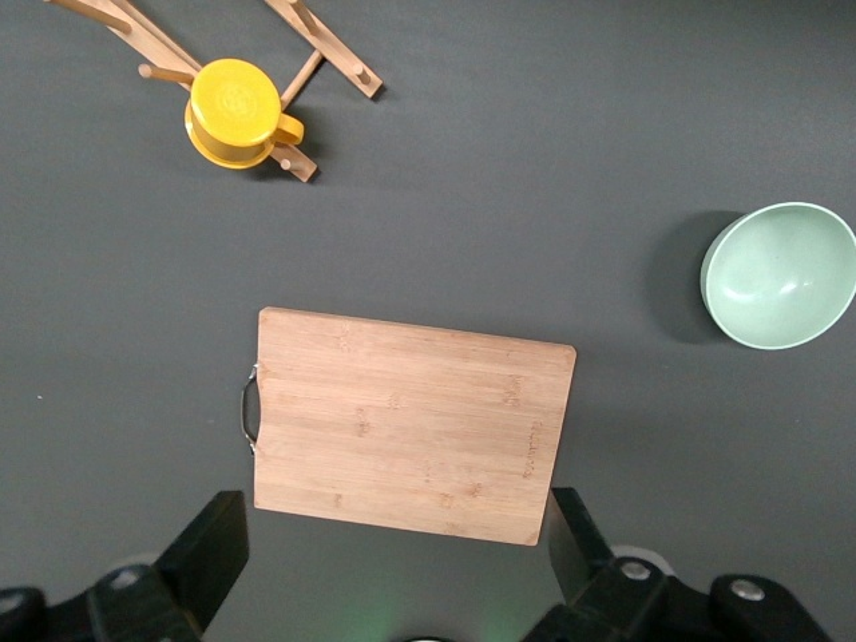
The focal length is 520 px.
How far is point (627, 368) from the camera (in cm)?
54.8
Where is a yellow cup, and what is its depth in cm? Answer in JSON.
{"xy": [236, 121], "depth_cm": 40.2}
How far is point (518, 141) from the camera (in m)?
0.498
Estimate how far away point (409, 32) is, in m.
0.479
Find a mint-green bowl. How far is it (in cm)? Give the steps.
Pixel: (780, 268)
Edge pixels: (778, 205), (778, 348)
Apparent size = 348 - 205 = 143 px
True size ≈ 13.4 cm
Depth = focal length * true size / apparent size = 520 * 13.4 / 143 = 48.7 cm
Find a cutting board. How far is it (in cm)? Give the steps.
Pixel: (396, 424)
Edge pixels: (261, 407), (557, 446)
Apparent size = sqrt((557 - 261)^2 + (446 - 407)^2) = 299 px
True size ≈ 32.6 cm
Depth = focal length * true size / apparent size = 520 * 32.6 / 299 = 56.7 cm
